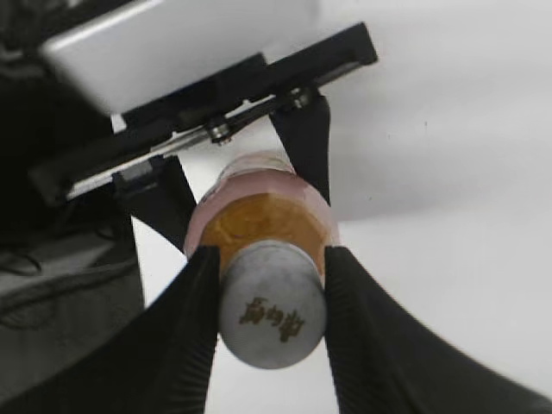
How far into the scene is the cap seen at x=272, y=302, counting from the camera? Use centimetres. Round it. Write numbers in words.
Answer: Ten centimetres
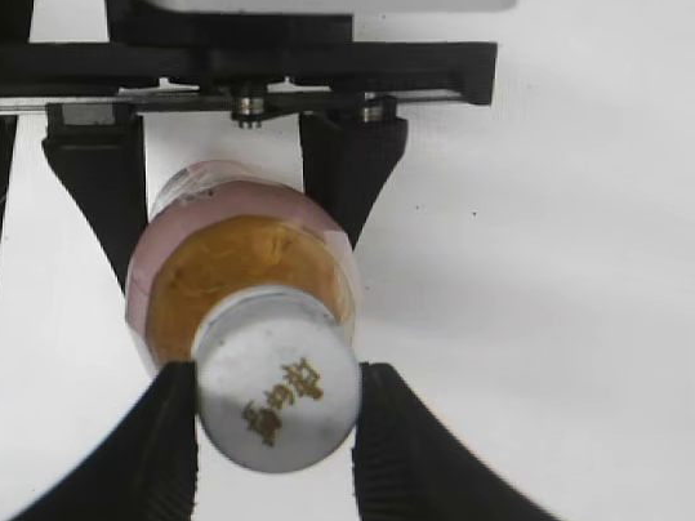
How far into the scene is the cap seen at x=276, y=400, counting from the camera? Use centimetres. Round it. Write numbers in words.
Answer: Ten centimetres
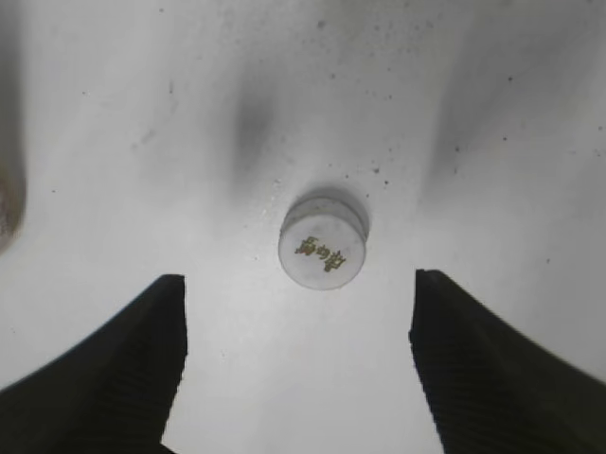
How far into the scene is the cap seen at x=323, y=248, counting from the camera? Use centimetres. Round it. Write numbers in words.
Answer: Fifteen centimetres
